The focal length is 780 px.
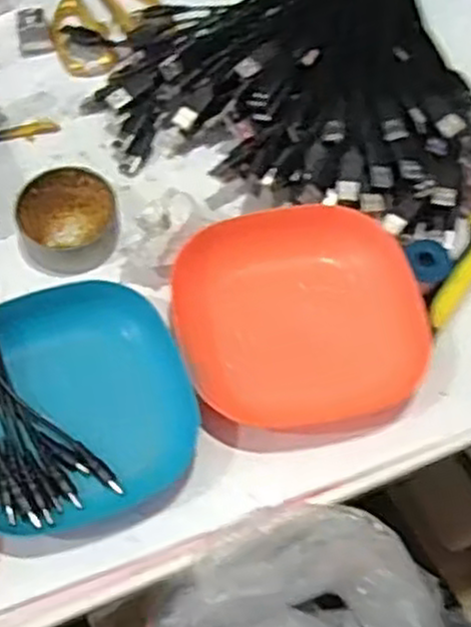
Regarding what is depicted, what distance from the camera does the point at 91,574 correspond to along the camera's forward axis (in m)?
0.408

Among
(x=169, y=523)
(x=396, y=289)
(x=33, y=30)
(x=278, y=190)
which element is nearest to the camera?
(x=169, y=523)

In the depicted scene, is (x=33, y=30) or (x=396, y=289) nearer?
(x=396, y=289)

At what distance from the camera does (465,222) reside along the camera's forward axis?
51.2 centimetres

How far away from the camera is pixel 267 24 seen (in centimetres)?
55.1

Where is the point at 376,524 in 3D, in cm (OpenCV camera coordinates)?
(7.1, 10.8, 39.5)

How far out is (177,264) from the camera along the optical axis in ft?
1.545

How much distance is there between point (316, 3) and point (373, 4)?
0.039 metres

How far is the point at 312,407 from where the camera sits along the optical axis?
1.486 feet

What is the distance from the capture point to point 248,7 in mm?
567

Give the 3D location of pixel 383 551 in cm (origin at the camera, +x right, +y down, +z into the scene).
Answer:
(7.1, 11.6, 37.6)

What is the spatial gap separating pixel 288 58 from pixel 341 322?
192 mm

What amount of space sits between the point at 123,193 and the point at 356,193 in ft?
0.500

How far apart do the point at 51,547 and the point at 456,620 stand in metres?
0.226

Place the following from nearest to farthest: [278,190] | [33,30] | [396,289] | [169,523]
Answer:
[169,523] < [396,289] < [278,190] < [33,30]

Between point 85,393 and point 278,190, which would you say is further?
point 278,190

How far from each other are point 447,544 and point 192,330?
59.0 cm

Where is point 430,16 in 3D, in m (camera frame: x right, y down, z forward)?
(0.138, -0.212, 0.592)

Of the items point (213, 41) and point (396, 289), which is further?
point (213, 41)

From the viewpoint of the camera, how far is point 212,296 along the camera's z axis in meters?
0.474

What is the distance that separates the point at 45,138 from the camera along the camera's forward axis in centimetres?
54.6

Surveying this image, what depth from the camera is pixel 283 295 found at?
47.6 centimetres

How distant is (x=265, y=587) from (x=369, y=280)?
188 mm
